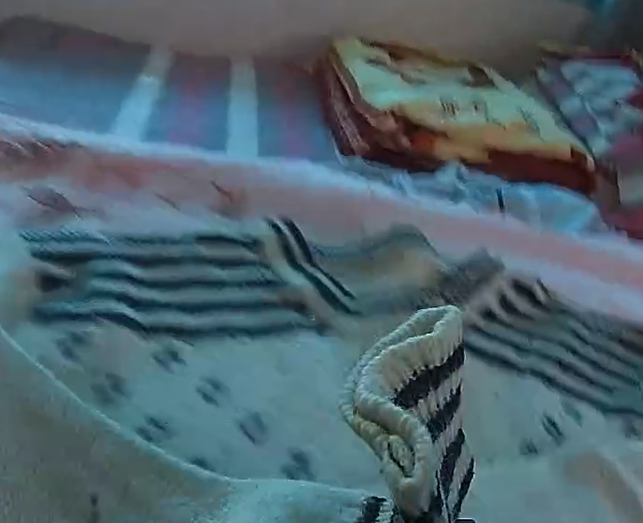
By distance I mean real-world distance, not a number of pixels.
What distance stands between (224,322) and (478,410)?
0.107 meters

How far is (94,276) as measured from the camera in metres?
0.280

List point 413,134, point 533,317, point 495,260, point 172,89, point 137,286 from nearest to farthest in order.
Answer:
point 137,286 → point 533,317 → point 495,260 → point 413,134 → point 172,89

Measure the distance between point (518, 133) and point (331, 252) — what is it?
42.64 inches

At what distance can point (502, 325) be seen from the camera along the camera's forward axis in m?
0.326

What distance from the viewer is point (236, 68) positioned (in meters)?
1.683

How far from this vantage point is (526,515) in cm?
22.4

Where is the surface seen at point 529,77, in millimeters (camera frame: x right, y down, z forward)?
(586, -553, 1941)

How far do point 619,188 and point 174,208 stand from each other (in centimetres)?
122.7

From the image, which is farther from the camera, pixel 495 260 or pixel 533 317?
pixel 495 260

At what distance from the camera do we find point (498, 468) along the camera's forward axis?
0.796ft

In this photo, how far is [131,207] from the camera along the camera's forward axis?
0.336m

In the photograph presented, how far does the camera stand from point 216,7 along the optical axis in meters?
1.731

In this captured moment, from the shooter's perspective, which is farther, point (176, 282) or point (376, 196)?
point (376, 196)

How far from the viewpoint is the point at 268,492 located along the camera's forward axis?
183mm

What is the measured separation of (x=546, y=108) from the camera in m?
1.507

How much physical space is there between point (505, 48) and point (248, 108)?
86.2 centimetres

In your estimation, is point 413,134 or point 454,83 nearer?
point 413,134

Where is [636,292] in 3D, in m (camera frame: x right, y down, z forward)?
(0.195, 0.016, 0.405)

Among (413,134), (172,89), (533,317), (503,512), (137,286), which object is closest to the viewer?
(503,512)

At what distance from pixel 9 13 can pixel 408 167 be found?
116.5 centimetres

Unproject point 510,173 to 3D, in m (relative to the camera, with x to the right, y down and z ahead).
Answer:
(0.358, -0.175, 1.311)

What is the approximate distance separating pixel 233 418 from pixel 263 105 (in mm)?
1300
